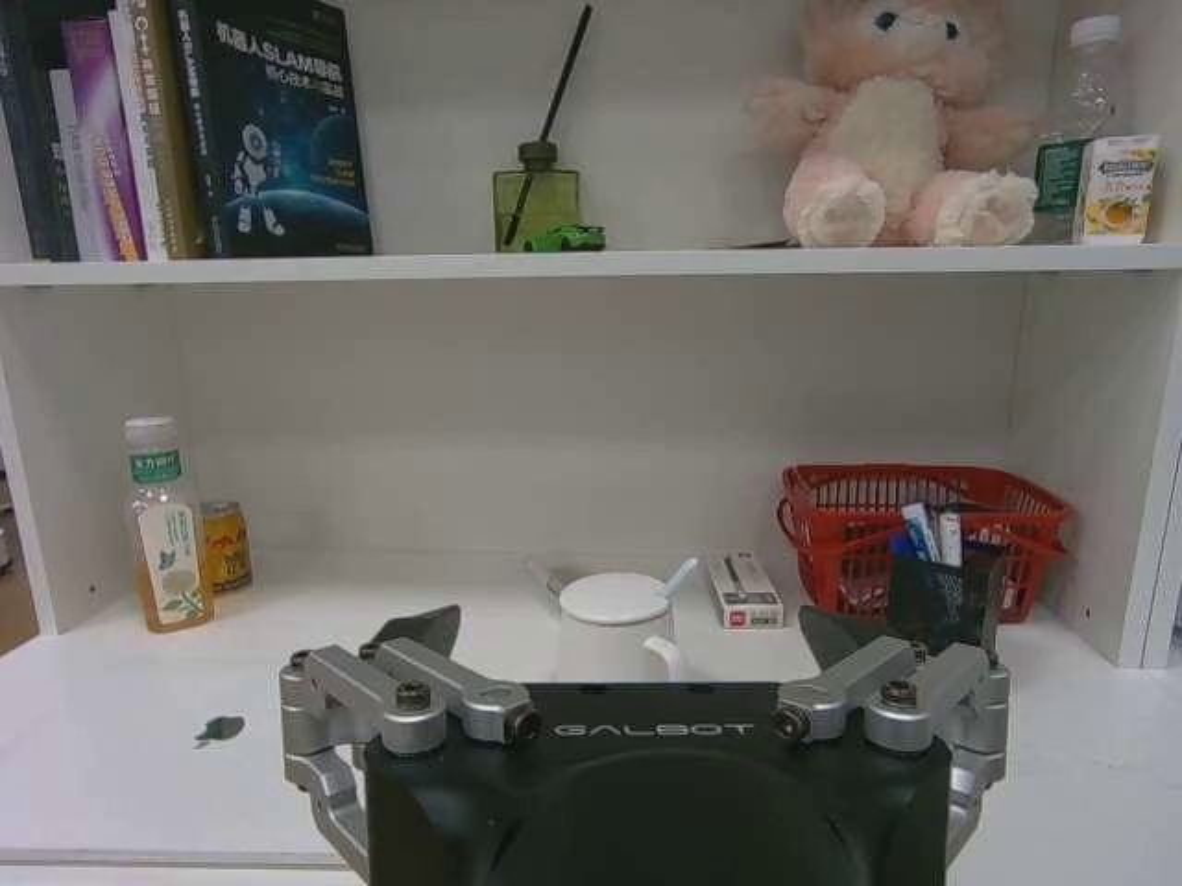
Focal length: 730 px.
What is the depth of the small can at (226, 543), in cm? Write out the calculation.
True size ≈ 9.3 cm
Endpoints: (224, 503), (230, 590)
Size in the image = √((230 − 224)² + (590 − 503)²) = 87 px
Depth = focal length × true size / size in the image = 730 × 9.3 / 87 = 78.0 cm
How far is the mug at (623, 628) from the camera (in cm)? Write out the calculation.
True size ≈ 8.1 cm
Endpoints: (560, 628), (673, 628)
Size in the image = 673 − 560 = 113 px
Depth = focal length × true size / size in the image = 730 × 8.1 / 113 = 52.3 cm
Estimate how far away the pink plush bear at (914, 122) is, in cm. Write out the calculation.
True size ≈ 22.9 cm
Endpoints: (760, 124), (1027, 121)
Size in the image = √((1027 − 760)² + (124 − 121)²) = 267 px
Depth = focal length × true size / size in the image = 730 × 22.9 / 267 = 62.6 cm
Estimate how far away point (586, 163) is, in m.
0.777
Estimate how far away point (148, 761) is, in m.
0.495
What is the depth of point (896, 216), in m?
0.631
